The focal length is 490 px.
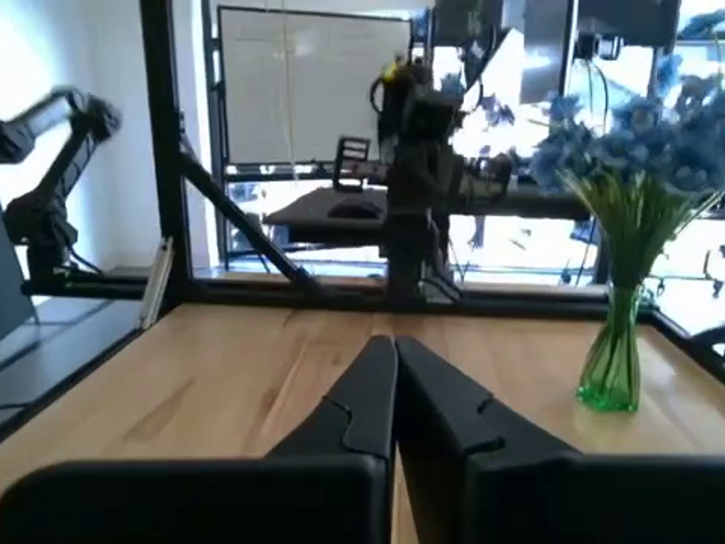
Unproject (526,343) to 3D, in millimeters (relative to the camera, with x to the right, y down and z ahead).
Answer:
(219, 96, 659)

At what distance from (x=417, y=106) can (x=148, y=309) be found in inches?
18.44

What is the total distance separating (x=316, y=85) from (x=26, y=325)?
2153mm

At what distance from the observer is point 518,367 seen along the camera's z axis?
0.592 meters

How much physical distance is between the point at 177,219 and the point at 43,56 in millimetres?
2964

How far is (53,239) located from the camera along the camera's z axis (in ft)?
2.568

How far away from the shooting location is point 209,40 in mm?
3017

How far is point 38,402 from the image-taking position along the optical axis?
19.52 inches

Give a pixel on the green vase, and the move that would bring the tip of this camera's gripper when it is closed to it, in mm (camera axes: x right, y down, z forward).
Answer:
[610,363], offset (249, 76, 401)

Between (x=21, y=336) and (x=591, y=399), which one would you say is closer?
(x=591, y=399)

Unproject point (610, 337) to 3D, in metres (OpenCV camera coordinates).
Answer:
(0.257, 0.068, 0.510)

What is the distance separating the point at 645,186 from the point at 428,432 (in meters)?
0.443

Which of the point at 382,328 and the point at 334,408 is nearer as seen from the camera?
the point at 334,408

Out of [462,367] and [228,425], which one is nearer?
[228,425]

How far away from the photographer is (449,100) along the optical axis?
50.2 centimetres

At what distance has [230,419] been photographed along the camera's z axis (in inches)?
18.82

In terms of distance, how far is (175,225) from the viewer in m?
0.746

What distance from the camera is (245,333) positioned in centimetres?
67.5
